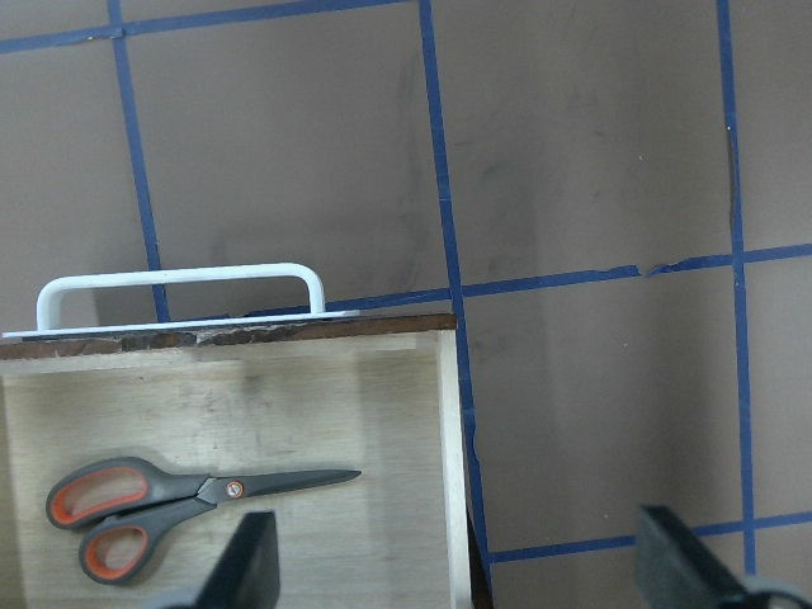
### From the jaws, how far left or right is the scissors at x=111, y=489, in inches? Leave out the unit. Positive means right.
-8.0

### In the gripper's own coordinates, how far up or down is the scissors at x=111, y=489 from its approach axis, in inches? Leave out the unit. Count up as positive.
-3.2

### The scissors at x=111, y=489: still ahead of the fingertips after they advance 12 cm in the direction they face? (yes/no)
yes

